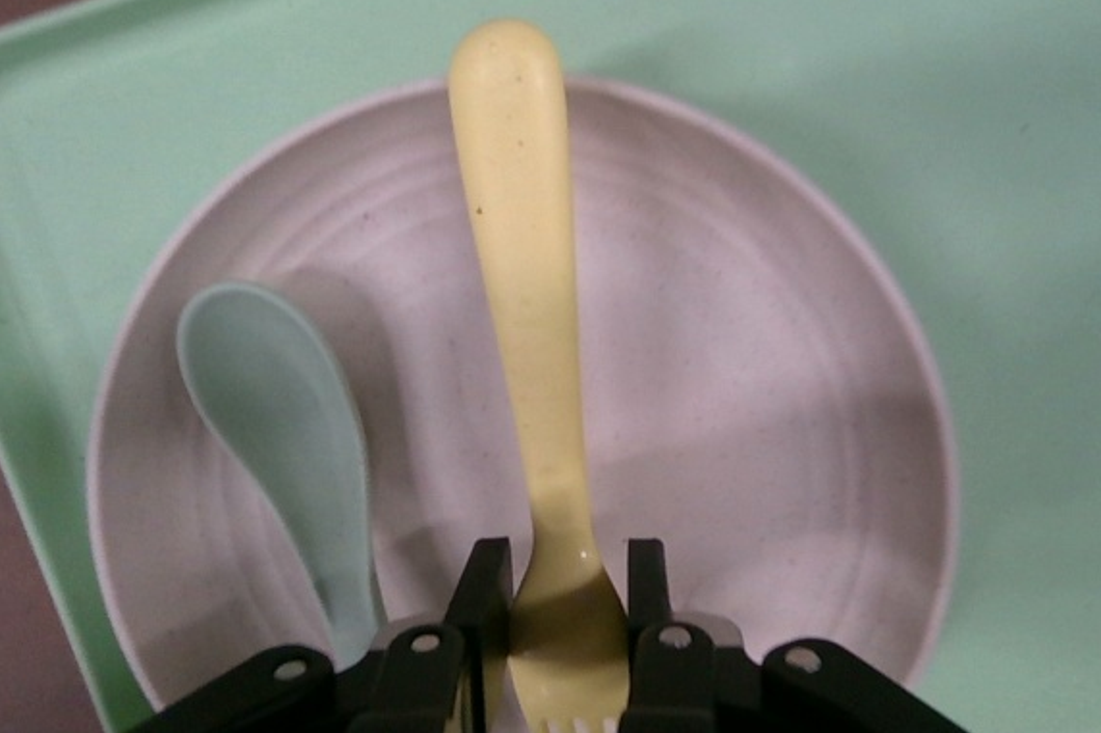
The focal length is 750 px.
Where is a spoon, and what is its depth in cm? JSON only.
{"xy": [259, 369], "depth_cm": 17.3}
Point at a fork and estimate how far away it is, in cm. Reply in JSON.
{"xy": [508, 91], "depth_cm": 11.6}
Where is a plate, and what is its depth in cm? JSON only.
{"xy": [764, 409], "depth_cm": 18.7}
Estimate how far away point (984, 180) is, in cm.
18.2
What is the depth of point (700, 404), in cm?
18.7
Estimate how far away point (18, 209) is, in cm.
19.1
